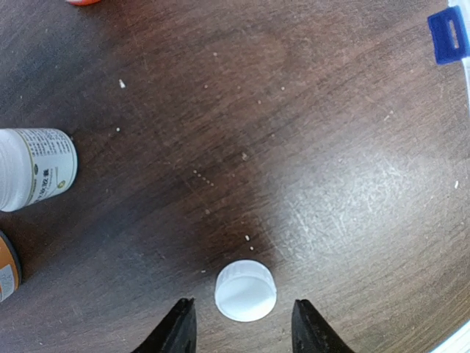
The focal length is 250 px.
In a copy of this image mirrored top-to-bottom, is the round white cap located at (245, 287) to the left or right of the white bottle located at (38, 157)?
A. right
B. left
A
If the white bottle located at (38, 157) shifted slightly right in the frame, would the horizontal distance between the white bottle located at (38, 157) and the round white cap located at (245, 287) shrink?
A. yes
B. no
A
